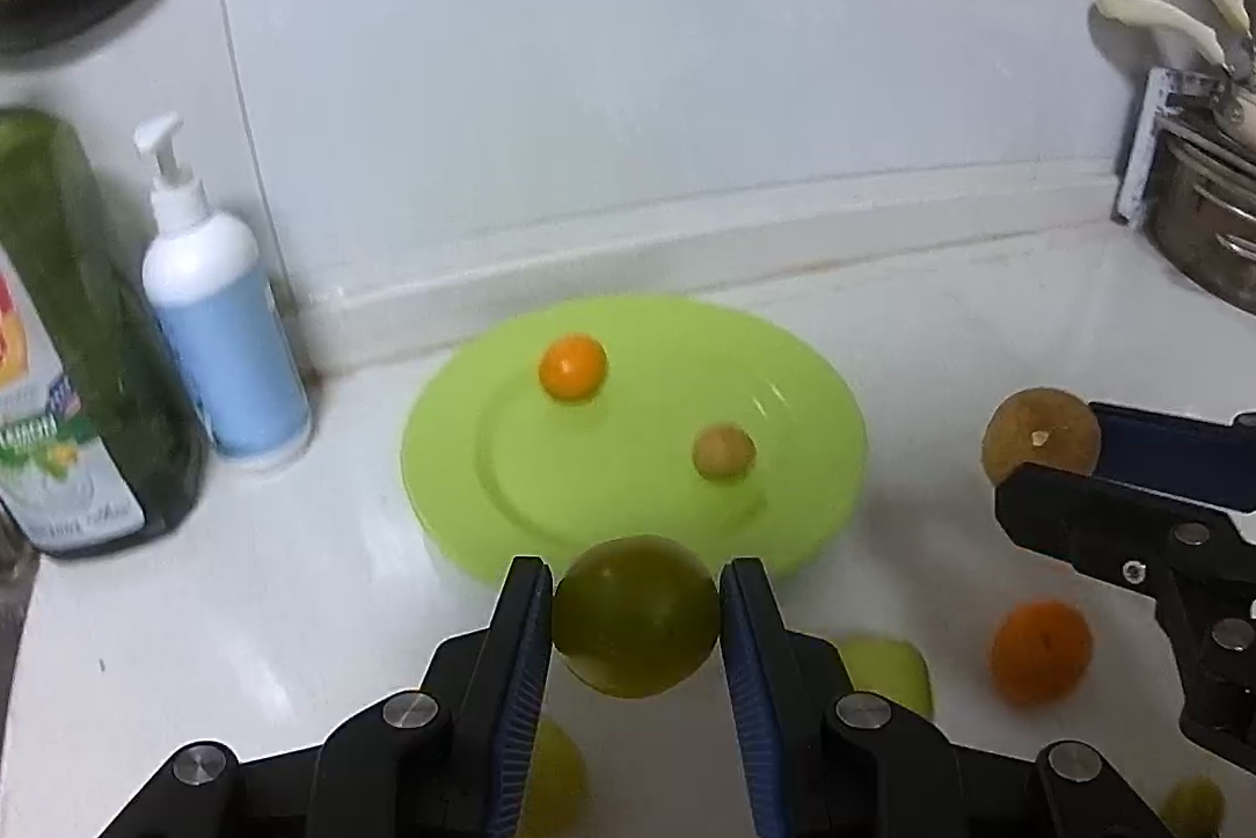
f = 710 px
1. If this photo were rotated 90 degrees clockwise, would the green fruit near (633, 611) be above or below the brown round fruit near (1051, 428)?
above
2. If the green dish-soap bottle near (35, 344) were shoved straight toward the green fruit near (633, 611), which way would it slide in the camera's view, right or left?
right
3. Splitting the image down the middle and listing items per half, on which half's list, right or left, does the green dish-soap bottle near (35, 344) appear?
left
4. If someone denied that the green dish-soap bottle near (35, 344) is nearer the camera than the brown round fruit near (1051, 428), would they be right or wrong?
right
